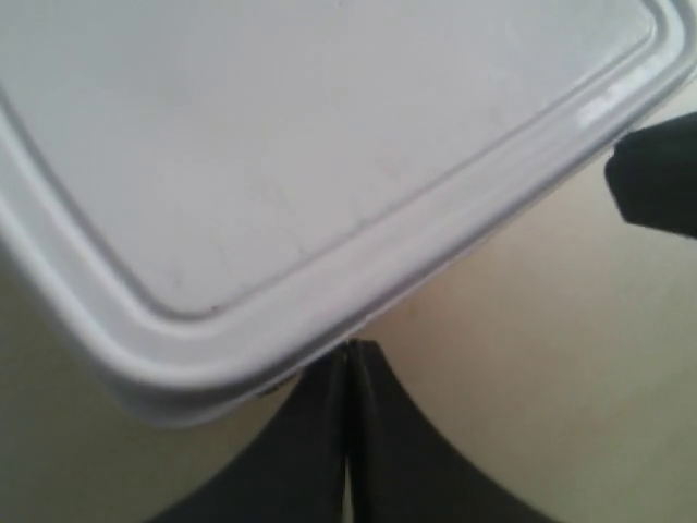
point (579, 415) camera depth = 173 mm.
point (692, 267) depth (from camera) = 200 mm.
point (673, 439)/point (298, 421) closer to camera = Point (298, 421).
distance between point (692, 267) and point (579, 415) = 75 mm.
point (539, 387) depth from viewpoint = 174 mm.
